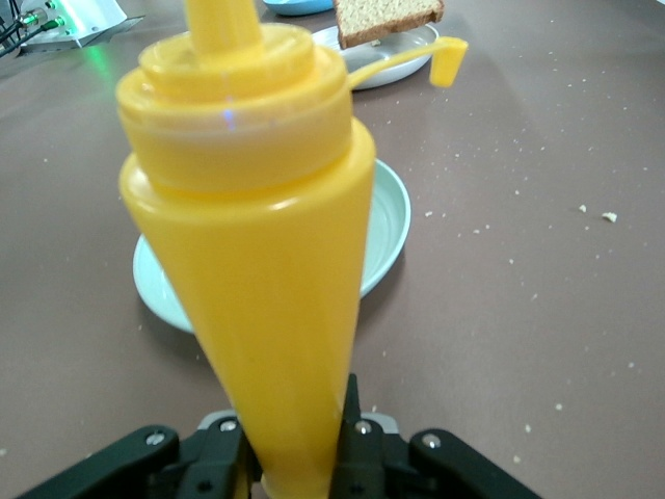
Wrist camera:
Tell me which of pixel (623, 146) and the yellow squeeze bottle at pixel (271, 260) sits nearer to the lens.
yellow squeeze bottle at pixel (271, 260)

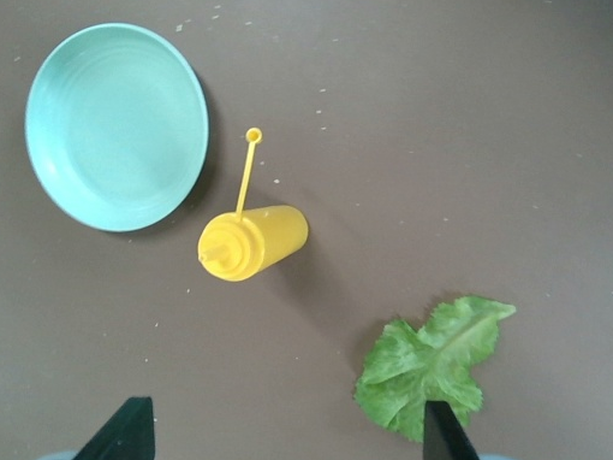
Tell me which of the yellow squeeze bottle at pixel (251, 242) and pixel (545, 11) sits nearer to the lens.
yellow squeeze bottle at pixel (251, 242)

